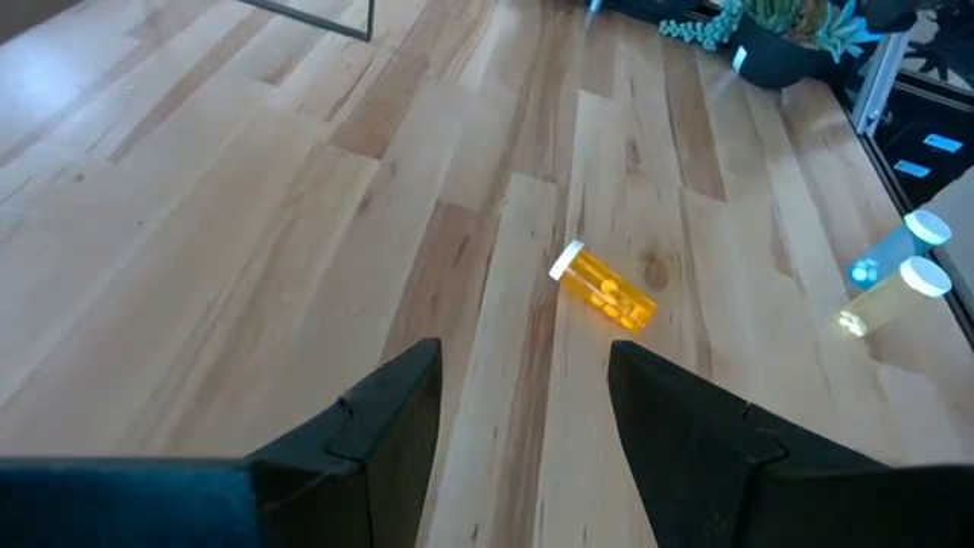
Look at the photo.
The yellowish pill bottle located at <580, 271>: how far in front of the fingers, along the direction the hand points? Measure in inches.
7.3 inches
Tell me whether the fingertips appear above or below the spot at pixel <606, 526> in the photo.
above
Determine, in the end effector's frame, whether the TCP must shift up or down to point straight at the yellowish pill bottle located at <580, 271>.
down
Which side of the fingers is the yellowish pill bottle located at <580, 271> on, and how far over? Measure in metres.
0.044 metres right
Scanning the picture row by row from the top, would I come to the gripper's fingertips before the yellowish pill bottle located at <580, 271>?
no
